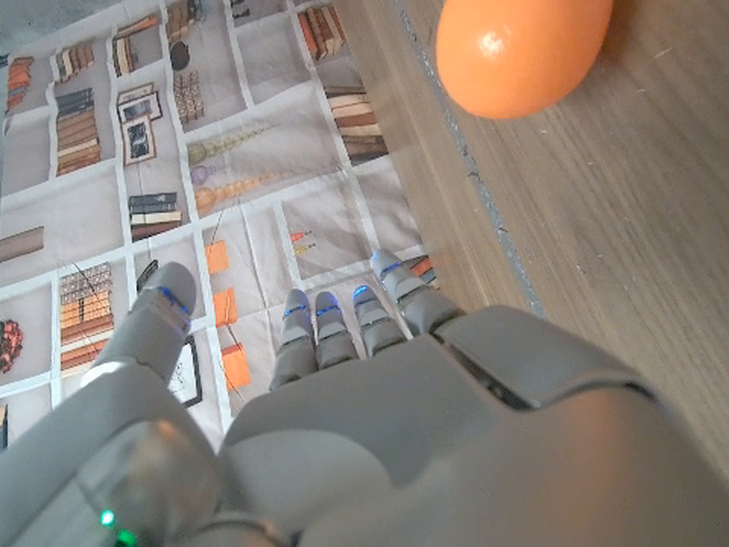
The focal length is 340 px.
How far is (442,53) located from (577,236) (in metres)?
0.140

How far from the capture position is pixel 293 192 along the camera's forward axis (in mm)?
643

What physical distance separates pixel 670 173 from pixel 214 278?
0.584 meters

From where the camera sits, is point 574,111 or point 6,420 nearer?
point 574,111

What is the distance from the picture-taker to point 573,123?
218 mm

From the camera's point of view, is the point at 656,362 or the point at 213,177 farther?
the point at 213,177

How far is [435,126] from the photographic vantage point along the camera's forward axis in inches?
16.34

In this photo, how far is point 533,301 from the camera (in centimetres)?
31.6

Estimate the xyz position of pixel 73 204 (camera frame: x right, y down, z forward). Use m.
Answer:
(-0.611, -0.134, 0.651)

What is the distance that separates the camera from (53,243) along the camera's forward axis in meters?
0.623

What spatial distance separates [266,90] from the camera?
0.721m

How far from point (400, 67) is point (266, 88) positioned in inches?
14.81

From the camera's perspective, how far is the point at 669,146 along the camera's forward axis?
0.558 feet

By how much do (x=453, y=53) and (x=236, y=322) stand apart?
1.622 feet

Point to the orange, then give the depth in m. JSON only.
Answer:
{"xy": [520, 53], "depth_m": 0.161}

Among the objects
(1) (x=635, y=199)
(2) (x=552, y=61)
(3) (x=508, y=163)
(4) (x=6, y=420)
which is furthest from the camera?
(4) (x=6, y=420)

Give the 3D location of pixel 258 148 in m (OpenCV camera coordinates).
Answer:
(-0.218, -0.235, 0.679)

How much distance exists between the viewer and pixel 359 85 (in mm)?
710
